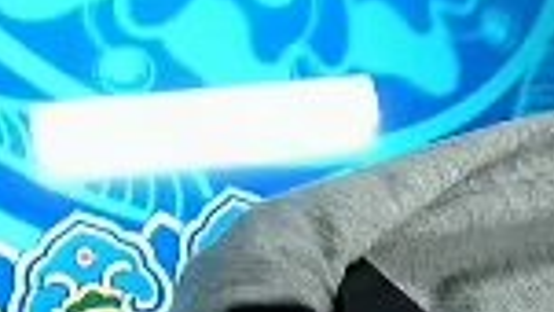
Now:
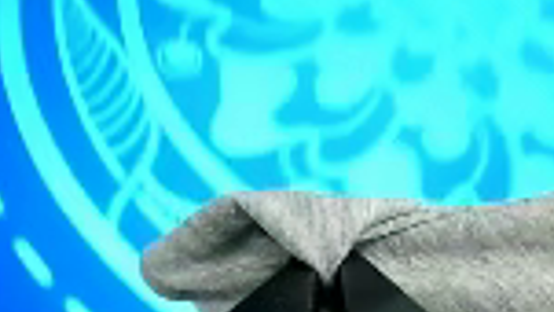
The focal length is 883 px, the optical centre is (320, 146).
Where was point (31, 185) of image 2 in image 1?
out of view
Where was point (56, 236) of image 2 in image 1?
out of view
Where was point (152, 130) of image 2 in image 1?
out of view
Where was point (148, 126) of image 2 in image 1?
out of view
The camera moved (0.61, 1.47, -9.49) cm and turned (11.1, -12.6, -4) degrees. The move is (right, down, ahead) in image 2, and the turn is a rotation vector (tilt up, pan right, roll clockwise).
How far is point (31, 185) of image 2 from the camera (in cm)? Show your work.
In image 1: out of view, so can't triangulate
Depth by eye ~ 66.5 cm
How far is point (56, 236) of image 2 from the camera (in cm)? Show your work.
In image 1: out of view, so can't triangulate
Depth by eye ~ 65.3 cm
